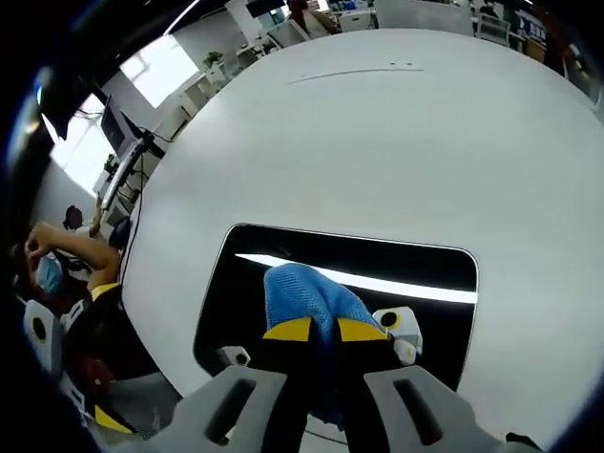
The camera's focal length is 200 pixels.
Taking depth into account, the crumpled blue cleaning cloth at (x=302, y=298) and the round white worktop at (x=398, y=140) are 0.183 meters apart.
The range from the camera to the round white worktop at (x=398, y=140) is 0.183 meters.
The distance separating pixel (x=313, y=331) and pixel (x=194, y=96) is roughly 4.585 meters.
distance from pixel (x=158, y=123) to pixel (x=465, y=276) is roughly 4.574 meters
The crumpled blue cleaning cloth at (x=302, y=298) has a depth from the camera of 0.108 meters.
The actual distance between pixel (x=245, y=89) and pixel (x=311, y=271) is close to 0.589 meters.
